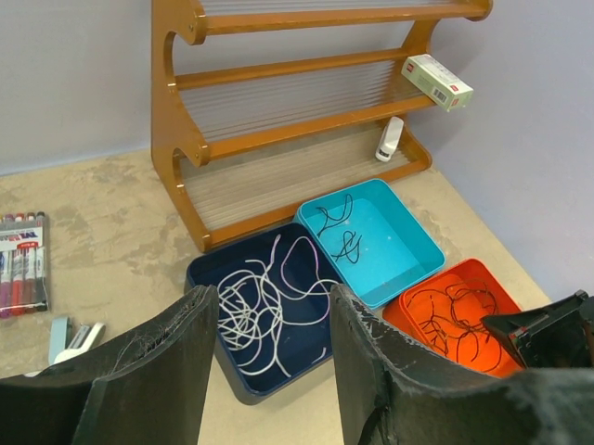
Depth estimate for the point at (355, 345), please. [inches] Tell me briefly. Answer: 3.6 inches or so.
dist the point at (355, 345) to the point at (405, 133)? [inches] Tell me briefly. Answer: 30.8 inches
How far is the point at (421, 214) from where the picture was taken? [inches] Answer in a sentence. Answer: The point at (421, 214) sits about 29.3 inches away.
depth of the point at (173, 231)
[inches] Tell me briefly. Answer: About 22.6 inches.
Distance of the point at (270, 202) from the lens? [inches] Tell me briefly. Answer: About 25.8 inches.
